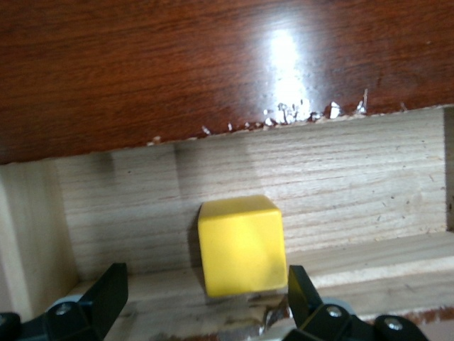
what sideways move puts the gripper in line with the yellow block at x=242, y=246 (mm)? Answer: Right by 19 mm
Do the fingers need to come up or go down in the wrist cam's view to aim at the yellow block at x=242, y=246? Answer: Up
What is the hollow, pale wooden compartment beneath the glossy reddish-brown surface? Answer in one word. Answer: Drawer
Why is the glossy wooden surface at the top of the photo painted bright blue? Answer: It isn't blue; the glossy wooden surface is reddish-brown.
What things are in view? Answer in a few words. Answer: Yellow block, open wooden drawer, glossy brown wooden top, black gripper fingers
